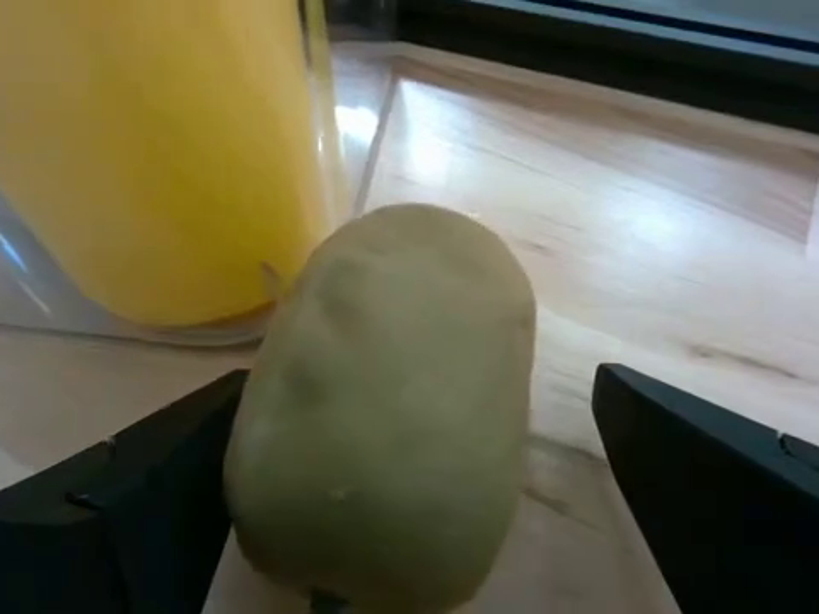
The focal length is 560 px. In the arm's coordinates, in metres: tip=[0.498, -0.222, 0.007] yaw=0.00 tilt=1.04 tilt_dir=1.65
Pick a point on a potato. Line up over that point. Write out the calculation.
Potato: pixel (388, 401)
Spot straight below the gripper: (441, 400)
Offset right in the picture ≈ -0.006 m
Offset up in the picture ≈ -0.016 m
Picture right, in the arm's axes = (cos(yaw), sin(yaw)) = (cos(0.00), sin(0.00)) = (1.000, 0.000)
Picture up, in the arm's axes = (-sin(yaw), cos(yaw)) = (0.000, 1.000)
Move = offset right × picture right + offset up × picture up = -0.006 × (1.000, 0.000) + (-0.016) × (0.000, 1.000) = (-0.006, -0.016) m
Goal = tip + move = (0.498, -0.222) + (-0.006, -0.016) = (0.492, -0.238) m
Distance to move = √((-0.006)² + (-0.016)²) = 0.017 m
Already lined up (within 0.02 m)? 0.017 < 0.02, so yes
